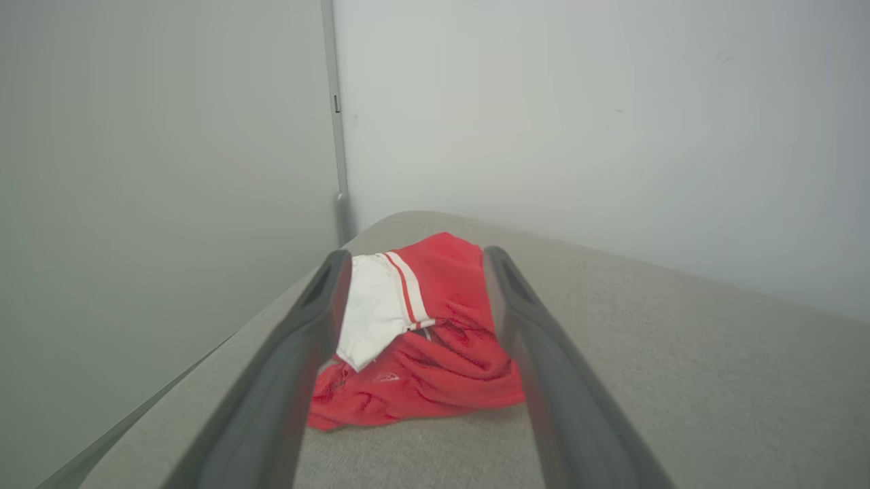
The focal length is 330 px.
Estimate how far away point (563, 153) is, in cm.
59.1
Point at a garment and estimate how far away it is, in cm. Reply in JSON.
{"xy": [442, 372], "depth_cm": 23.3}
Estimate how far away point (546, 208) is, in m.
0.648
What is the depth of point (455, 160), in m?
0.689
